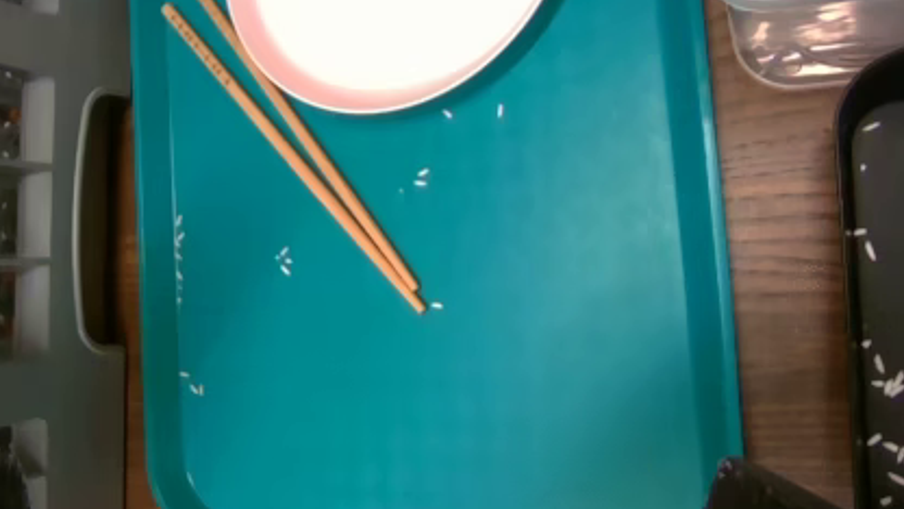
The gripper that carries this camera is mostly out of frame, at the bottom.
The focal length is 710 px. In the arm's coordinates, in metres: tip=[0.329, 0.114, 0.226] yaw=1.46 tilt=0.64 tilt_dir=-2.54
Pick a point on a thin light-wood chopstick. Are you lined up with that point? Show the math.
Thin light-wood chopstick: pixel (187, 33)
Going straight down, the gripper lands at: (603, 337)
Error right in the image ≈ -0.230 m
Error up in the image ≈ 0.164 m
Image right, in the arm's axes = (cos(yaw), sin(yaw)) = (cos(1.46), sin(1.46)) = (0.111, 0.994)
Image up, in the arm's axes = (-sin(yaw), cos(yaw)) = (-0.994, 0.111)
Move = error right * image right + error up * image up = -0.230 * (0.111, 0.994) + 0.164 * (-0.994, 0.111) = (-0.189, -0.210) m
New position = tip + move = (0.329, 0.114) + (-0.189, -0.210) = (0.140, -0.096) m
Distance to move = sqrt((-0.189)^2 + (-0.210)^2) = 0.283 m
Lined up (within 0.02 m)? 0.283 >= 0.02, so no
